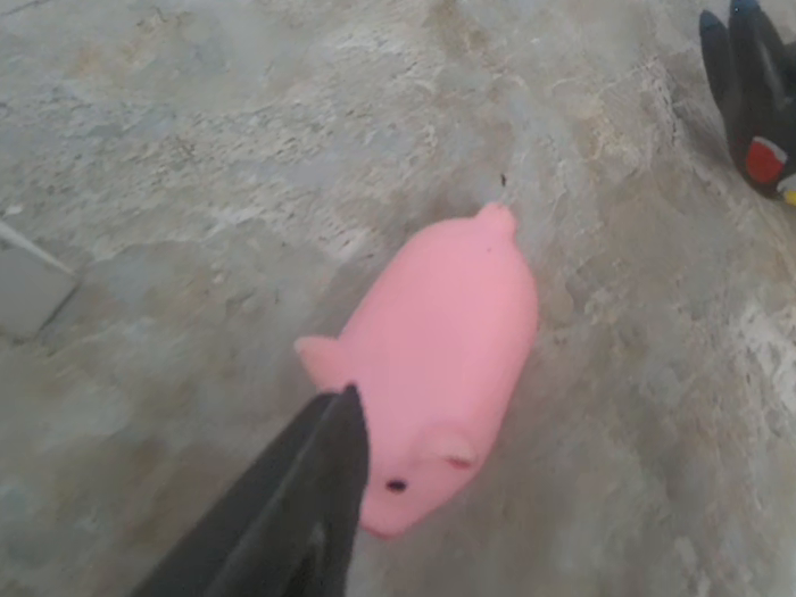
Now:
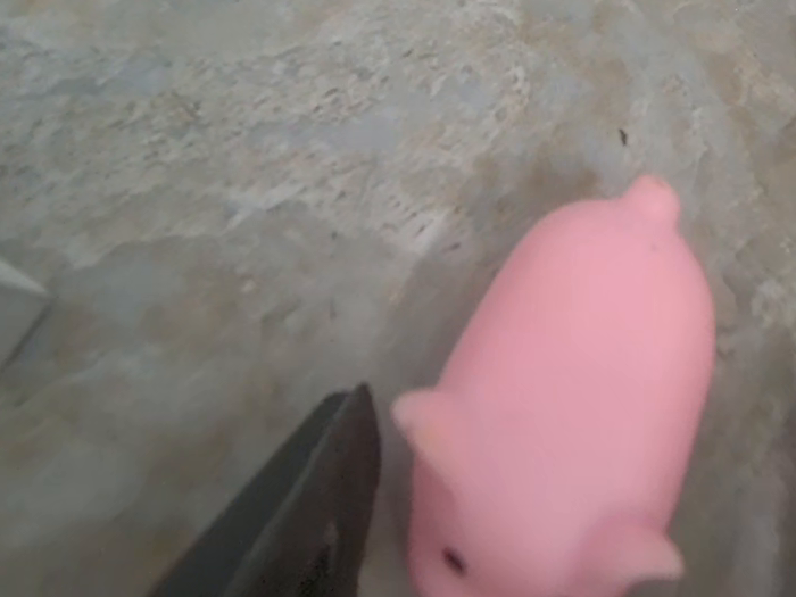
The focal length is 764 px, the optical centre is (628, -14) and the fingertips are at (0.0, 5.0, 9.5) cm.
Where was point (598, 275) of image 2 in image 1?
[447, 267]
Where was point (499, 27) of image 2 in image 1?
[419, 95]
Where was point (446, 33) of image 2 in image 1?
[379, 99]
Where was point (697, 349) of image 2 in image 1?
[519, 322]
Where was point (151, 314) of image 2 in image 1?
[148, 295]
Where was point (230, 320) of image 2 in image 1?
[203, 302]
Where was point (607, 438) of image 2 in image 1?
[443, 376]
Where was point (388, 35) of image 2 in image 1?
[336, 99]
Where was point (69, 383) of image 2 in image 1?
[87, 341]
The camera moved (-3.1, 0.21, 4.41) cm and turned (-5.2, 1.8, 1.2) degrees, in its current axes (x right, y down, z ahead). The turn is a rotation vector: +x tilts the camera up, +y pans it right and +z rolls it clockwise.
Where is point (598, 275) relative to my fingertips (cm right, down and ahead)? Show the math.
In image 1: (447, 267)
Lens distortion: small
Corrected for the turn = (447, 267) rotated by (5.2, -1.8, -1.2) degrees = (432, 196)
Parallax in x = 432 - 598 = -166 px
Pixels from centre = 432 - 628 = -196 px
Depth = (focal length * move right - pixels from centre * move ahead) / parallax = (764 * (-3.1) - (-196) * 4.41) / (-166) = (-2368.4 - (-864.36)) / (-166) = -1504.04 / (-166) = 9.1 cm
Right of the camera ≈ -0.3 cm
Down from the camera ≈ 3.2 cm
Offset = (right, down, depth) - fingertips = (-0.3, 3.2, 9.1) - (0.0, 5.0, 9.5) = (-0.3, -1.8, -0.4) cm
Would closing now pinch that exact spot? no
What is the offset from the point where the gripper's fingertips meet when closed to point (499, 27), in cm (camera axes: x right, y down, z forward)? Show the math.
In image 1: (419, 95)
Lens distortion: small
Corrected for the turn = (419, 95) rotated by (5.2, -1.8, -1.2) degrees = (397, 30)
Parallax in x = 397 - 499 = -102 px
Pixels from centre = 397 - 628 = -231 px
Depth = (focal length * move right - pixels from centre * move ahead) / parallax = (764 * (-3.1) - (-231) * 4.41) / (-102) = (-2368.4 - (-1018.71)) / (-102) = -1349.69 / (-102) = 13.2 cm
Right of the camera = (x - centre x) * depth / focal length = (499 - 628) * 13.2 / 764 = -2.2 cm
Down from the camera = (y - centre y) * depth / focal length = (27 - (-14)) * 13.2 / 764 = 0.7 cm
Offset = (right, down, depth) - fingertips = (-2.2, 0.7, 13.2) - (0.0, 5.0, 9.5) = (-2.2, -4.3, 3.7) cm
Would closing now pinch that exact spot? no
